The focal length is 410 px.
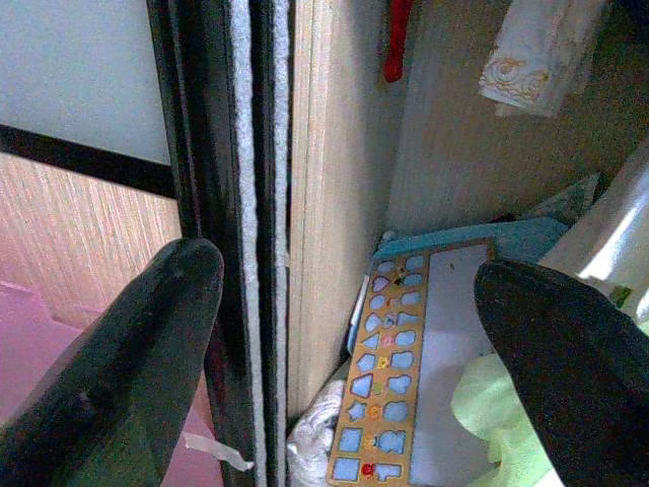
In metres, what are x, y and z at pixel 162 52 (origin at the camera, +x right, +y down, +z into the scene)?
(-0.077, -0.089, 0.192)

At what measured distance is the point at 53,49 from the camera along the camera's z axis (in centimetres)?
23.3

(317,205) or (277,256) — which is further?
(317,205)

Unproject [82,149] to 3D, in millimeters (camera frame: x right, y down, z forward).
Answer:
(-157, -60, 264)

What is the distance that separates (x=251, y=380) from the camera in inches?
13.13

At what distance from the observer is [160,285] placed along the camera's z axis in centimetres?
7.4

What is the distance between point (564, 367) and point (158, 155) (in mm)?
232

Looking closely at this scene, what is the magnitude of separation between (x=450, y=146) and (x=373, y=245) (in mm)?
201

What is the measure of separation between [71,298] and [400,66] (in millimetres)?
391

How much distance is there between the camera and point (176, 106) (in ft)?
0.686

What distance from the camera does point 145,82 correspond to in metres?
0.218

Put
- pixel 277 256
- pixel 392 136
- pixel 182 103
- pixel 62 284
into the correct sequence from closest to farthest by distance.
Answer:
pixel 182 103, pixel 277 256, pixel 62 284, pixel 392 136

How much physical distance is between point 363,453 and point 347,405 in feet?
0.235

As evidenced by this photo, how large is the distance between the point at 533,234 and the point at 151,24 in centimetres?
57.4

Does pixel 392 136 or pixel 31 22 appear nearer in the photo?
pixel 31 22

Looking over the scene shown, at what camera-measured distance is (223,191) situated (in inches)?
9.25

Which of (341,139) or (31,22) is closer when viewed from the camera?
(31,22)

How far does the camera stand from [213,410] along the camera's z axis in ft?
1.193

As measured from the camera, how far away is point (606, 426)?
6.1 cm

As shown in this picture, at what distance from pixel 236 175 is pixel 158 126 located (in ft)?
0.169

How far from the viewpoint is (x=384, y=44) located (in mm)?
428

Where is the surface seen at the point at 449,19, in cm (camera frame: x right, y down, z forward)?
(16.2, -29.6, 54.4)

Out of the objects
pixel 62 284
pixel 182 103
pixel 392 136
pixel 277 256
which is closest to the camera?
pixel 182 103
